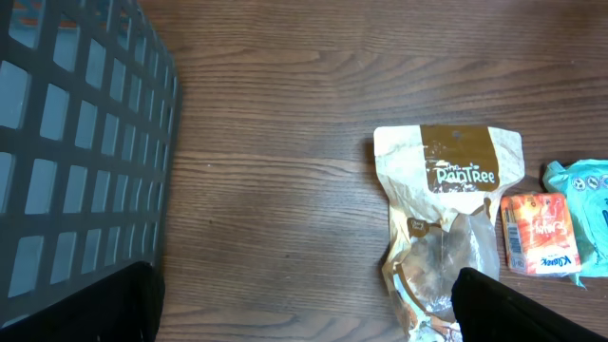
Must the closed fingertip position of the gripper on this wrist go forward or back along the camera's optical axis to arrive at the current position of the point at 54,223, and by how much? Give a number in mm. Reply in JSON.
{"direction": "forward", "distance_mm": 60}

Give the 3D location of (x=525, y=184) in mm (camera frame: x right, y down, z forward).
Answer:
(232, 13, 322)

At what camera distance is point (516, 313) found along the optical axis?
0.068 m

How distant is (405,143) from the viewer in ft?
0.937

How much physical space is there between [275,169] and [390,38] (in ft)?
0.645

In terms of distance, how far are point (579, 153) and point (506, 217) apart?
114mm

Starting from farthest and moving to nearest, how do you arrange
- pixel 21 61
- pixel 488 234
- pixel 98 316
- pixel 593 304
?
pixel 593 304
pixel 488 234
pixel 21 61
pixel 98 316

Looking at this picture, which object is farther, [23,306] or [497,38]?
[497,38]

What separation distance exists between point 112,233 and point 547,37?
1.532 feet

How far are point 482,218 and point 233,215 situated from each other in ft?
0.785

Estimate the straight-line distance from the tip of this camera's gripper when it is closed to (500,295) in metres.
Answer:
0.053

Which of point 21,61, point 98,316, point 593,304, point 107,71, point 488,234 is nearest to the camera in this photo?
point 98,316

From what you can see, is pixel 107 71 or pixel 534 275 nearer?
pixel 107 71

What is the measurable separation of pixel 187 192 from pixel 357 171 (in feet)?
0.602

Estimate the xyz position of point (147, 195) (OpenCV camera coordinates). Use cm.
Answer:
(-13.7, 2.0, 26.7)

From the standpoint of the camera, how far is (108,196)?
0.201 meters

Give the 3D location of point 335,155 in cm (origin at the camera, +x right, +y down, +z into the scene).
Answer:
(3.3, -1.8, 33.2)

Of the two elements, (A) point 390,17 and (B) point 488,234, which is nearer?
(B) point 488,234

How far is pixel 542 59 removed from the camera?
1.112 ft

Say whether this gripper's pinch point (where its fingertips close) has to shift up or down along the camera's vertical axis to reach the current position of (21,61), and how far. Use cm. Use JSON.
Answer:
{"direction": "up", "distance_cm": 8.0}

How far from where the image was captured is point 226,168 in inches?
13.13

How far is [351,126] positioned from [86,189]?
0.800ft

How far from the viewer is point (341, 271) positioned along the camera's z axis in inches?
12.48

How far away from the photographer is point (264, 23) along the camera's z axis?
0.354 m

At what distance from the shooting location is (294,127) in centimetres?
33.7

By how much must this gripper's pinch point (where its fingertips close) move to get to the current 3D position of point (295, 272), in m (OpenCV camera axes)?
(-0.009, 0.070, 0.223)

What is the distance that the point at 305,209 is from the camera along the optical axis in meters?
0.326
